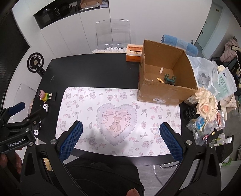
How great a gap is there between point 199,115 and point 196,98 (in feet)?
0.473

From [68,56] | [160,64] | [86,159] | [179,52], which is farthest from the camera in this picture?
[68,56]

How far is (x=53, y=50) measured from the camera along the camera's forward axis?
4.379ft

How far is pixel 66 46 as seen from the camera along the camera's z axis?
1322mm

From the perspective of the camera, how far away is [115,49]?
1.119 m

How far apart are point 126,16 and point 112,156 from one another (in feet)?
4.763

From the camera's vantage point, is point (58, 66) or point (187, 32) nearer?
point (58, 66)

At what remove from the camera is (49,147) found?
55 millimetres

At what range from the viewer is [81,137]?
18.02 inches

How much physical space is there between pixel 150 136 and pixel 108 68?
51.9 cm

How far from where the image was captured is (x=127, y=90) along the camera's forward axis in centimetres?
56.6

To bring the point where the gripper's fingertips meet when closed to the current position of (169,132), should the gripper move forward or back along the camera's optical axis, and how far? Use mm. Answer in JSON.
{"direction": "back", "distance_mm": 44}

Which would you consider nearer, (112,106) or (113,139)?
(113,139)

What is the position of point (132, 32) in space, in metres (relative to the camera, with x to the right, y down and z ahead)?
(0.168, -0.934, 1.143)

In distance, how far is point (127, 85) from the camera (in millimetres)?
579

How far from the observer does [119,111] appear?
1.694ft

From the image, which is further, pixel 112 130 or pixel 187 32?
pixel 187 32

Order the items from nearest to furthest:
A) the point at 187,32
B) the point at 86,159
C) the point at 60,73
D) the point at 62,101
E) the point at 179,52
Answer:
1. the point at 86,159
2. the point at 179,52
3. the point at 62,101
4. the point at 60,73
5. the point at 187,32

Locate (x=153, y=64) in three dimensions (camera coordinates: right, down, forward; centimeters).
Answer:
(23.8, -22.4, 61.3)

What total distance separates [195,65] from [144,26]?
0.907 meters

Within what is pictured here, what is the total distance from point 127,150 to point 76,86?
20.18 inches

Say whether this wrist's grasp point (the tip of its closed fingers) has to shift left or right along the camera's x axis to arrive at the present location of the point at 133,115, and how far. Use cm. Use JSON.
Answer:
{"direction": "right", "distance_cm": 6.9}

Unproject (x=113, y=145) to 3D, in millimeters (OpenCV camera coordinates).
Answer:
(-38, 265, 441)

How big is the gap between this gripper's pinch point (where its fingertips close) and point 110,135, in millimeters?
384

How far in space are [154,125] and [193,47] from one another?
2.814 ft

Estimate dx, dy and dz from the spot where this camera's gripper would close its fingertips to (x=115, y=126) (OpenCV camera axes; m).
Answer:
(-0.029, 0.130, 0.355)

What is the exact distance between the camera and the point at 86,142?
44.9 centimetres
